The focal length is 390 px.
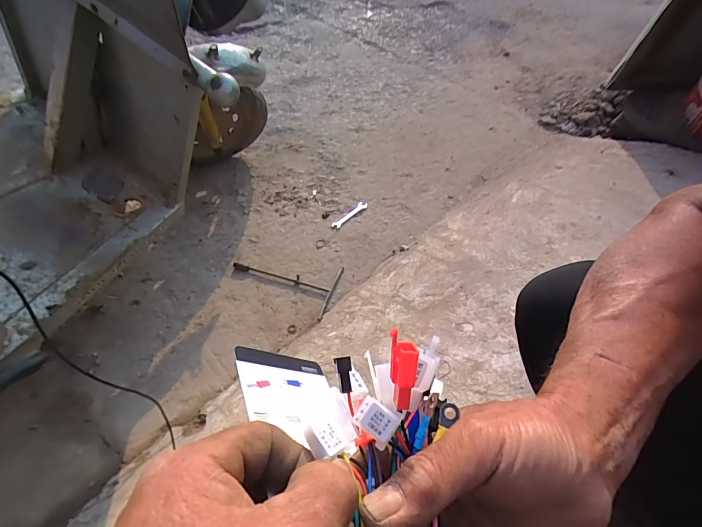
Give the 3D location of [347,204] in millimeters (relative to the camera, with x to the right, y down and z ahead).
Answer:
(-11, -190, 1249)

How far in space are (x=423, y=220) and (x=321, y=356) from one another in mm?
564

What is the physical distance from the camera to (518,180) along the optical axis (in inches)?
53.11

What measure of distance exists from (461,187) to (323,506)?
51.93 inches

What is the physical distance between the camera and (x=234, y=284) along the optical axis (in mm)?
1023

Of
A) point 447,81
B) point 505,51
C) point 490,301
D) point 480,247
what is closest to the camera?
point 490,301

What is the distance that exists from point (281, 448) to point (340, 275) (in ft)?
2.834

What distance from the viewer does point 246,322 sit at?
3.057 ft

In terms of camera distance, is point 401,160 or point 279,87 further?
point 279,87

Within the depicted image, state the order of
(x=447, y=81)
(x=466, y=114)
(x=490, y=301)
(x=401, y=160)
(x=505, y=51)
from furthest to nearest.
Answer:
(x=505, y=51) > (x=447, y=81) > (x=466, y=114) > (x=401, y=160) > (x=490, y=301)

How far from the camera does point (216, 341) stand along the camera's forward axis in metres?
0.911

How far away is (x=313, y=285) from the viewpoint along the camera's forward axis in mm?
1017

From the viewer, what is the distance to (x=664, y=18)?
3.998ft

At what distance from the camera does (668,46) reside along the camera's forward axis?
131.1cm

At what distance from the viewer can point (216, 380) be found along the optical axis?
0.847 metres

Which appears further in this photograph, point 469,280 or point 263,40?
point 263,40

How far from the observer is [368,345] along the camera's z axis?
84.0 cm

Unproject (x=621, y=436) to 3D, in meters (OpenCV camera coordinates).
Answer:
(0.141, 0.090, 0.204)

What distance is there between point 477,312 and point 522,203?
50.7cm

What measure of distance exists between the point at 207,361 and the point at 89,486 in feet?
0.964

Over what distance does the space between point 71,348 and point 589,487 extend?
1.057m

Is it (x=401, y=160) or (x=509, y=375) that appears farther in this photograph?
(x=401, y=160)

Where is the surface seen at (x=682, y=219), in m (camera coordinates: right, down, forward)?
(0.251, -0.033, 0.296)
